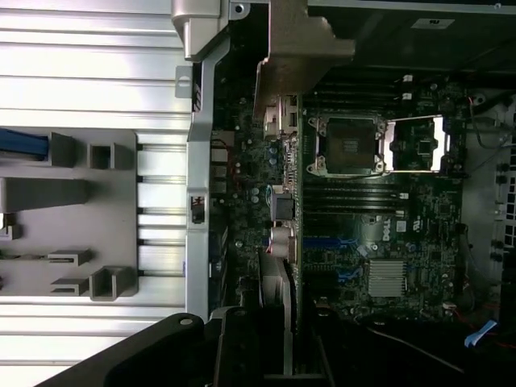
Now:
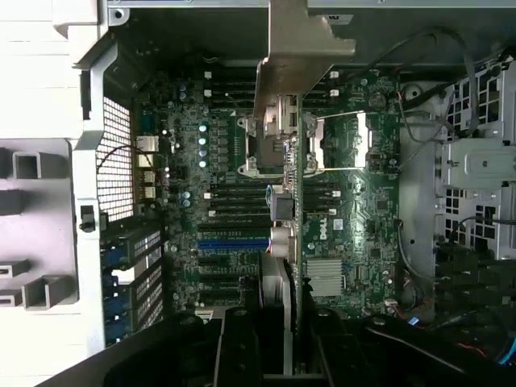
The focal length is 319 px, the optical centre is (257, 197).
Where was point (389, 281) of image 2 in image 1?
[450, 284]
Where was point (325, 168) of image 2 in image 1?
[393, 170]
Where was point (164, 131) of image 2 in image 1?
[237, 127]
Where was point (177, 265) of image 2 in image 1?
[241, 261]
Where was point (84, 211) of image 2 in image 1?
[194, 202]
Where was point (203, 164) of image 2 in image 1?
[273, 161]
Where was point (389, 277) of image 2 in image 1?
[448, 280]
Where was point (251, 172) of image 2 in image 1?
[320, 171]
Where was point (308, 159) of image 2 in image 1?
[375, 160]
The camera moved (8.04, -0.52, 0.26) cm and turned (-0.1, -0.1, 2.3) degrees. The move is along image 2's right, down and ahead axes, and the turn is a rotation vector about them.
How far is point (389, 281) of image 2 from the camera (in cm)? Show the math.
In image 1: (450, 284)
Lens distortion: small
Without the rotation = (450, 284) rotated by (0.1, 0.1, -2.3) degrees = (454, 276)
Parallax in x = 454 - 389 = 65 px
Pixels from centre = 454 - 257 = 197 px
Depth = (focal length × move right - pixels from centre × move ahead) / parallax = (319 × 8.04 - 197 × 0.26) / 65 = (2564.76 - 51.22) / 65 = 2513.54 / 65 = 38.7 cm
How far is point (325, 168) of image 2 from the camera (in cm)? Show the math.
In image 1: (393, 170)
Lens distortion: small
Without the rotation = (393, 170) rotated by (0.1, 0.1, -2.3) degrees = (392, 164)
Parallax in x = 392 - 325 = 67 px
Pixels from centre = 392 - 257 = 135 px
Depth = (focal length × move right - pixels from centre × move ahead) / parallax = (319 × 8.04 - 135 × 0.26) / 67 = (2564.76 - 35.1) / 67 = 2529.66 / 67 = 37.8 cm
